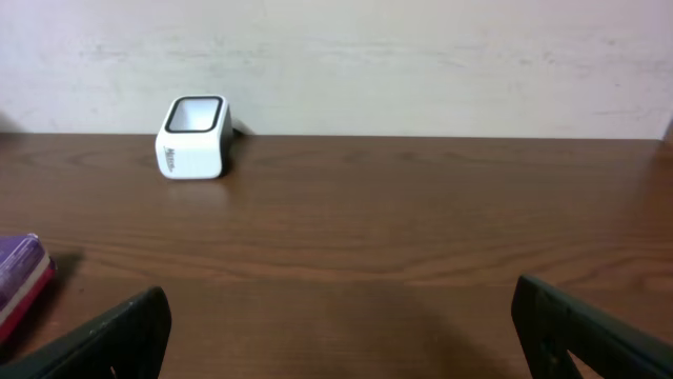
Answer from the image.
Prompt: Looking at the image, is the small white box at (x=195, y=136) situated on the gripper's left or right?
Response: Left.

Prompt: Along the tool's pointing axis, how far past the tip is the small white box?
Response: 37.1 cm.

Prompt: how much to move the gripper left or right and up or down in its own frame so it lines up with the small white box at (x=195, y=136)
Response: Left: 18.8 cm, then down: 5.5 cm.

